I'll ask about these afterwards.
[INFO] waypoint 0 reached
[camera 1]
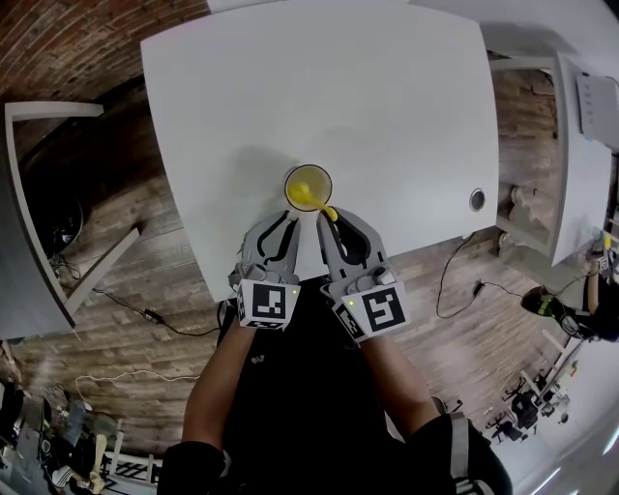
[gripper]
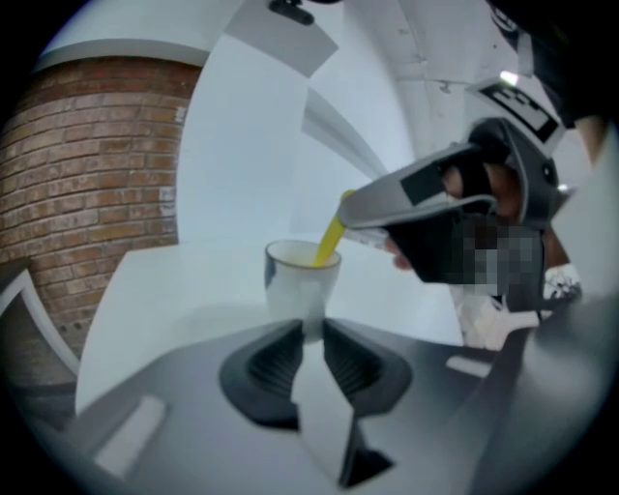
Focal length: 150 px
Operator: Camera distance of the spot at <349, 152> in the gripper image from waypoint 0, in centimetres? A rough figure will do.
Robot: ~108 centimetres
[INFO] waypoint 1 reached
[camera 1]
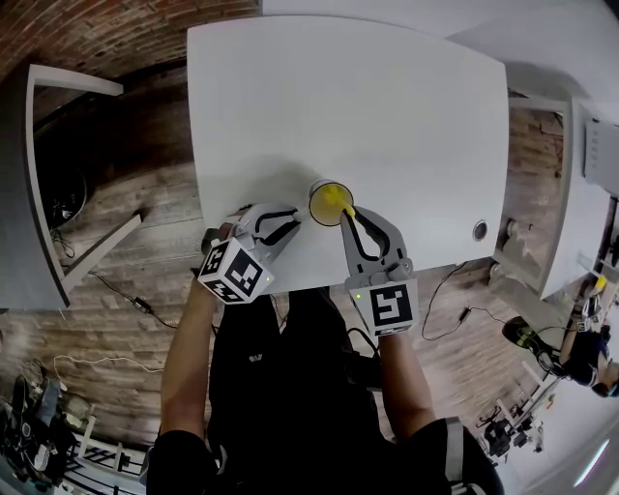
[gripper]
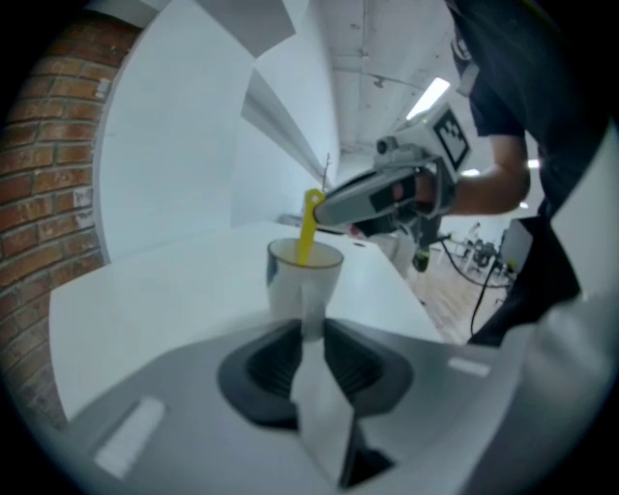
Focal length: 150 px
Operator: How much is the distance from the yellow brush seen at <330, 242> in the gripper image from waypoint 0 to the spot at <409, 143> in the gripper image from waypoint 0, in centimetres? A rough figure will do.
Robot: ~355 centimetres
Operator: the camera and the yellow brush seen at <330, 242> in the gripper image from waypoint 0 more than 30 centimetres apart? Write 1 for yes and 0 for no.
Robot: 0
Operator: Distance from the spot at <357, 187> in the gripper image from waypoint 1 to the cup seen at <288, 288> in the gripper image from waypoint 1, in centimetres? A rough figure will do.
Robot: ~11 centimetres
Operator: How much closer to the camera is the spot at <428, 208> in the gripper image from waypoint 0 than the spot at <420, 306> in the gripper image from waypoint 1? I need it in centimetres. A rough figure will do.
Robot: 15 centimetres
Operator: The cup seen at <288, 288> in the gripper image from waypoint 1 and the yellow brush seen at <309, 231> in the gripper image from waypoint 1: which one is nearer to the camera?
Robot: the cup
